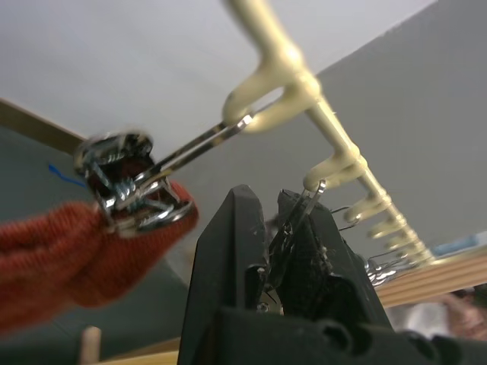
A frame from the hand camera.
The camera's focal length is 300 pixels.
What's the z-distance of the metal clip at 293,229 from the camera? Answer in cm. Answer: The metal clip at 293,229 sits about 8.0 centimeters away.
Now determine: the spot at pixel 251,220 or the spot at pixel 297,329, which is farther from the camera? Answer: That's the spot at pixel 251,220.
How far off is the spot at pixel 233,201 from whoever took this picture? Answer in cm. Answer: Somewhere near 8.1 centimeters.
